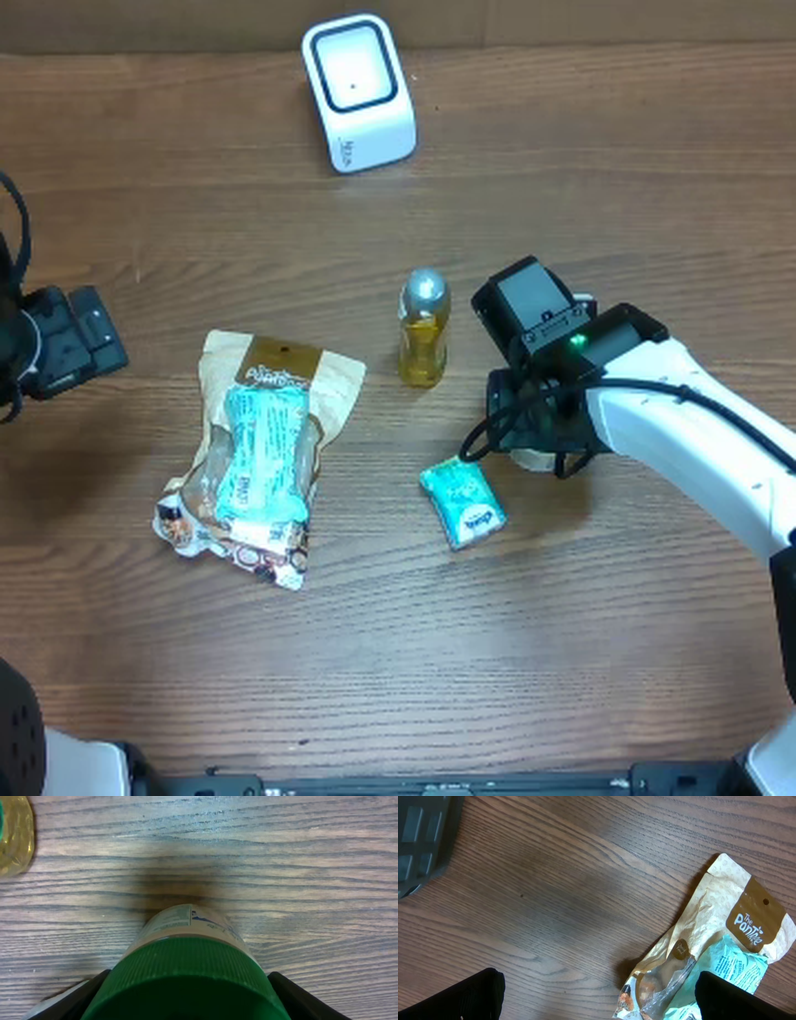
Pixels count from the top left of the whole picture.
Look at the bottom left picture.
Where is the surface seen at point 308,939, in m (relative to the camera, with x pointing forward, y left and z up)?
(0.138, -0.077, -0.022)

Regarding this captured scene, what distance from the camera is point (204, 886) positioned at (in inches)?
5.04

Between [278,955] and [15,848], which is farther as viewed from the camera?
[278,955]

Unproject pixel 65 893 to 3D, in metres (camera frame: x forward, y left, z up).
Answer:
(0.125, 0.082, 0.009)

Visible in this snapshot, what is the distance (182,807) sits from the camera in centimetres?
11.8

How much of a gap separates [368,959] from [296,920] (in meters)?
0.06

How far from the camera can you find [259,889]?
13.0 centimetres

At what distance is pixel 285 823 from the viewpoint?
0.12 metres

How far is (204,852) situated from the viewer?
4.87 inches

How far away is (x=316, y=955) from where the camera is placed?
0.14 m

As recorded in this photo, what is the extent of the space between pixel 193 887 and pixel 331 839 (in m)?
0.09

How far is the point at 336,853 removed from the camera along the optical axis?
127 millimetres

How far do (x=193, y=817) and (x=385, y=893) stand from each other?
136mm

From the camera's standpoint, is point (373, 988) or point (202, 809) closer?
point (202, 809)

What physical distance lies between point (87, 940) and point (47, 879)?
1.77 inches

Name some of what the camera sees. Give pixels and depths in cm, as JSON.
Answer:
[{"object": "small gold bottle", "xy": [12, 833], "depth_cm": 10.2}, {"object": "wide green ribbed cap", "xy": [186, 973], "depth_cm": 5.7}]

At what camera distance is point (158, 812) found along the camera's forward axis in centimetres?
11.8
